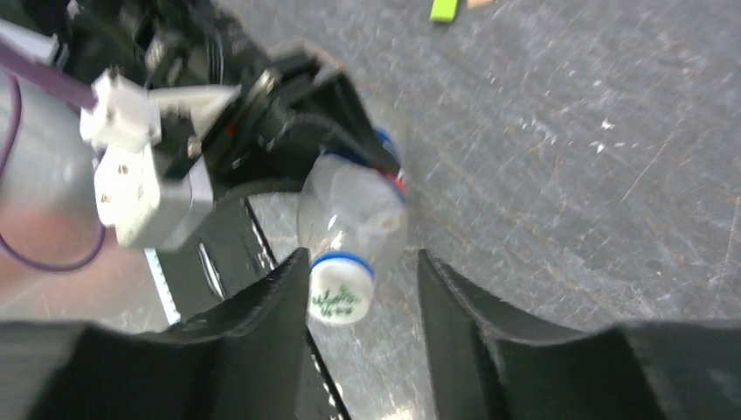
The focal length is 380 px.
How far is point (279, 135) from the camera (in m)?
0.18
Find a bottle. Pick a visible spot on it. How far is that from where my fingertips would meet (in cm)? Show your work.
Where the fingertips would meet: pixel (364, 253), depth ≈ 15.0 cm
Bottle: pixel (353, 219), depth ≈ 20.0 cm
Forward = object depth - fingertip depth = 20.0 - 15.0 = 5.0 cm
Right of the fingertips ≈ -0.6 cm
Down from the fingertips ≈ -1.3 cm
Straight-line distance = sqrt(forward^2 + right^2 + down^2) = sqrt(5.0^2 + (-0.6)^2 + (-1.3)^2) = 5.2 cm
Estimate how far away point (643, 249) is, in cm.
32.9
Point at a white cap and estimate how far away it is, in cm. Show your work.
Pixel: (343, 280)
Opposite edges: (339, 325), (343, 252)
Apparent span = sqrt((343 - 339)^2 + (325 - 252)^2) = 73 px
Actual span ≈ 3.3 cm
Distance from the camera = focal length * actual span / apparent span = 380 * 3.3 / 73 = 17.2 cm
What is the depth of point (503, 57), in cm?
39.8
